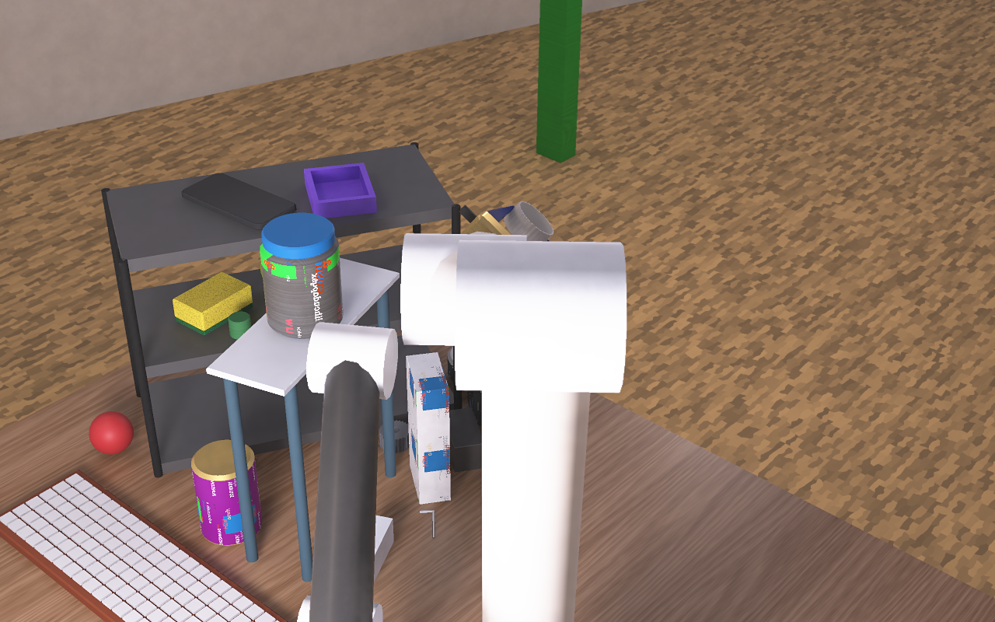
How far away from the viewer does the cap at (x=528, y=222) sit?
(A) 0.92 metres
(B) 1.53 metres
B

Estimate depth: the can at (x=222, y=493).
(A) 0.55 metres
(B) 1.59 metres
(C) 0.32 metres
(D) 0.93 metres
B

what is distance between the tray at (x=340, y=190) and point (x=302, y=480)
(A) 2.12 metres
(B) 0.39 metres
(C) 1.21 metres
(D) 0.69 metres
B

Work out how far the keyboard at (x=121, y=559) is from the can at (x=222, y=493).
(A) 0.14 metres
(B) 0.31 metres
(C) 0.21 metres
(D) 0.10 metres
A

How do the keyboard at (x=121, y=559) and point (x=888, y=189) compare, which is closer to the camera?
(A) the keyboard at (x=121, y=559)
(B) point (x=888, y=189)
A

